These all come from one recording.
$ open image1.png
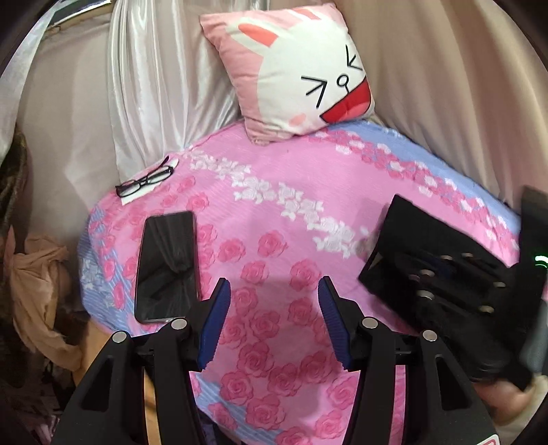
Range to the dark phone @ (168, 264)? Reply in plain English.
The estimated depth of the dark phone @ (168, 264) from the camera is 221 millimeters.
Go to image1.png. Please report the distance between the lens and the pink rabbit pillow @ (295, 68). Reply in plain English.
The distance between the lens and the pink rabbit pillow @ (295, 68) is 323 millimeters.
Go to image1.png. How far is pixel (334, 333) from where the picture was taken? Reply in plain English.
From the lens, pixel (334, 333) is about 87 millimeters away.
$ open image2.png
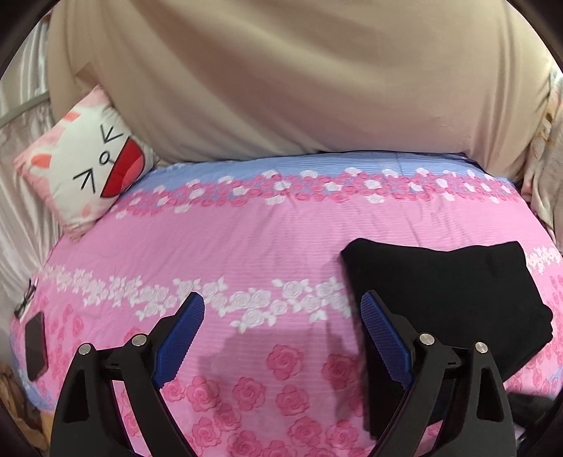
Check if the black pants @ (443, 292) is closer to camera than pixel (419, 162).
yes
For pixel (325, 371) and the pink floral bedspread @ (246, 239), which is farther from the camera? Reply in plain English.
From the camera's viewpoint, the farther of pixel (325, 371) and the pink floral bedspread @ (246, 239) is the pink floral bedspread @ (246, 239).
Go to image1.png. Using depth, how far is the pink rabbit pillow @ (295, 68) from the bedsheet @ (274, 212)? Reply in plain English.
The straight-line distance between the pink rabbit pillow @ (295, 68) and the bedsheet @ (274, 212) is 292 millimeters.
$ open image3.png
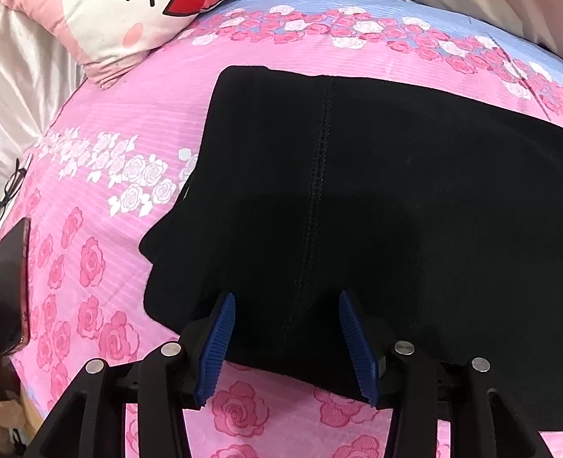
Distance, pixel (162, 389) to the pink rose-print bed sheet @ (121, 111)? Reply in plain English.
From pixel (162, 389) to the pink rose-print bed sheet @ (121, 111) it is 301 millimeters.
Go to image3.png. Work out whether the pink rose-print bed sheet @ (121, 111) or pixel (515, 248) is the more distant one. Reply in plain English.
Seen from the camera, of the pink rose-print bed sheet @ (121, 111) and pixel (515, 248) the further one is the pink rose-print bed sheet @ (121, 111).
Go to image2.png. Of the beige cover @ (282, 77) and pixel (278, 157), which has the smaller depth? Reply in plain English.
The beige cover @ (282, 77) and pixel (278, 157) differ in depth, and the closer of them is the beige cover @ (282, 77).
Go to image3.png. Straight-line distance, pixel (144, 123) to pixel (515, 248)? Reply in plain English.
As the crow flies, pixel (144, 123) to pixel (515, 248) is 311 millimeters.
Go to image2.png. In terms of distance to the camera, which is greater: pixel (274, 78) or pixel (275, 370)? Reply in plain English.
Between pixel (274, 78) and pixel (275, 370), the one lying at greater depth is pixel (274, 78).
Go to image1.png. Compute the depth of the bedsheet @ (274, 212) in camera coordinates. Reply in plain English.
The z-distance from the camera to the bedsheet @ (274, 212) is 291 millimeters.
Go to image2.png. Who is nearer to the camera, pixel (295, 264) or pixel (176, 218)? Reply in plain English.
Looking at pixel (295, 264) and pixel (176, 218), what sits nearer the lens is pixel (295, 264).
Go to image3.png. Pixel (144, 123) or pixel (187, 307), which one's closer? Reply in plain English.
Checking pixel (187, 307) against pixel (144, 123), the one with less depth is pixel (187, 307).
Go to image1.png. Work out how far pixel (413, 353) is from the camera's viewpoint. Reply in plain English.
Measured from the camera, pixel (413, 353) is 60 millimeters away.
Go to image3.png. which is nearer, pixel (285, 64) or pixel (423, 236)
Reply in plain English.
In the comparison between pixel (285, 64) and pixel (423, 236), the closer to the camera is pixel (423, 236).
